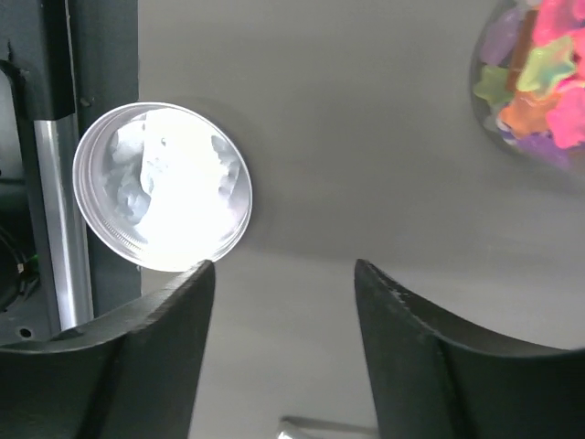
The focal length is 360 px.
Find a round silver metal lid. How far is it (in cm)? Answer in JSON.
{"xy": [163, 185], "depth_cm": 18.5}
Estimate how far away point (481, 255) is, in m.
0.197
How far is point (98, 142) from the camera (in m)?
0.168
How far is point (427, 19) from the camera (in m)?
0.152
